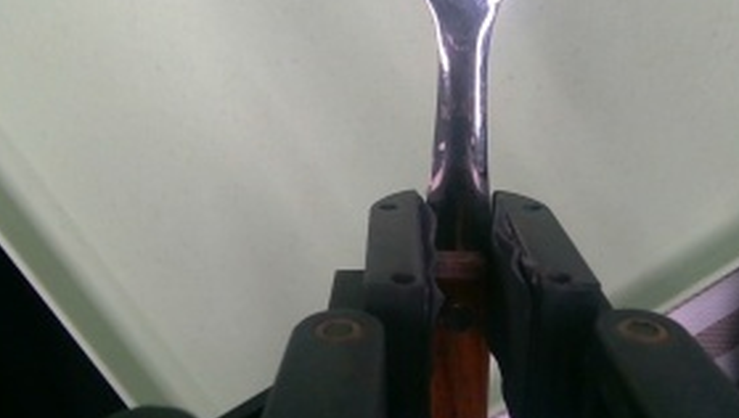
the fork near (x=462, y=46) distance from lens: 8.6 centimetres
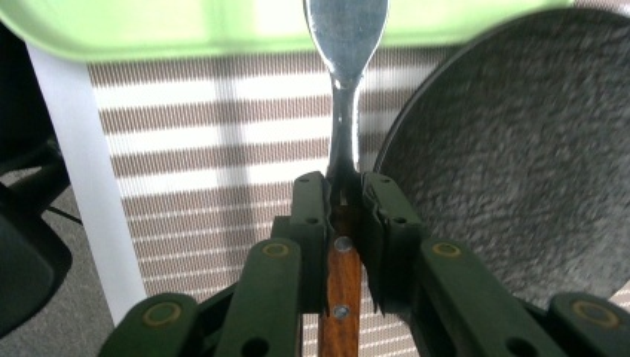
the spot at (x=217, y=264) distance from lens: 19.3 centimetres
